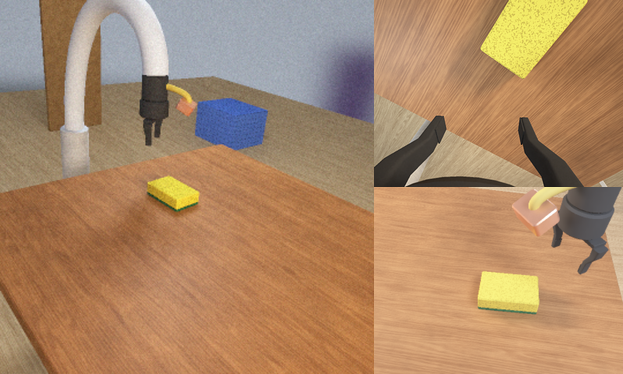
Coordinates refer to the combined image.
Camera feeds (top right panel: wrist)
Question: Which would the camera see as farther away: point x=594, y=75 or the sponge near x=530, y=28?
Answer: Point x=594, y=75.

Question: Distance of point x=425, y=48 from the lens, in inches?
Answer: 7.6 inches.

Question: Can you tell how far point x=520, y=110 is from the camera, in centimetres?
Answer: 24.7 centimetres.

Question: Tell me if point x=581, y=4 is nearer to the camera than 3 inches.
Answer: No.

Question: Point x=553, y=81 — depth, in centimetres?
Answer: 22.4 centimetres.

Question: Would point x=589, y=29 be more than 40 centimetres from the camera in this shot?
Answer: No.

